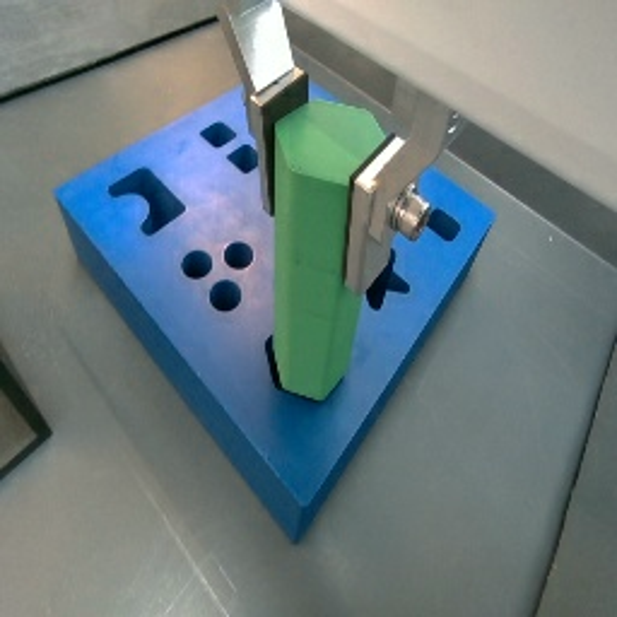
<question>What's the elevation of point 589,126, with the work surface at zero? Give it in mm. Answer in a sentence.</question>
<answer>Measured up from the work surface, point 589,126 is at 197 millimeters.</answer>
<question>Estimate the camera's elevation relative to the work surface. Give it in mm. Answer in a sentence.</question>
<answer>The lens's height over the work surface is 224 millimeters.</answer>
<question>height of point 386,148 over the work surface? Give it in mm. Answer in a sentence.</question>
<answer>Relative to the work surface, the height of point 386,148 is 158 millimeters.</answer>
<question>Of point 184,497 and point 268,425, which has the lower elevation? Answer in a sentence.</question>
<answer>The one that's lower is point 184,497.</answer>
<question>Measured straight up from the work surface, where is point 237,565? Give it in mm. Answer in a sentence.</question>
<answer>Measured up from the work surface, point 237,565 is at 0 millimeters.</answer>
